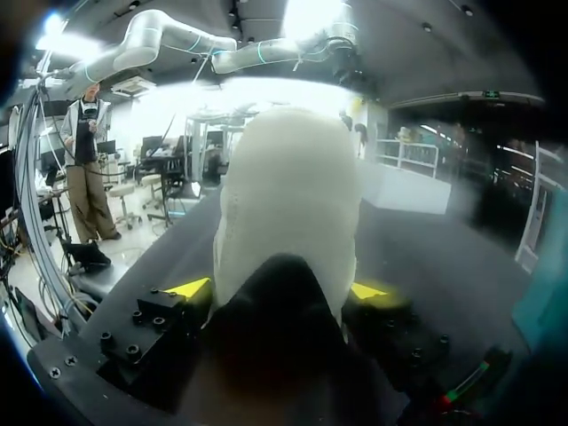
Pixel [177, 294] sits 0.07 metres from the camera.
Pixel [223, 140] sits 3.40 metres from the camera.
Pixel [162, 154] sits 1.66 metres from the camera.
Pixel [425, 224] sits 0.32 metres from the camera.
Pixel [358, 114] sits 4.21 metres from the camera.
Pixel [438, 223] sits 0.33 metres from the camera.
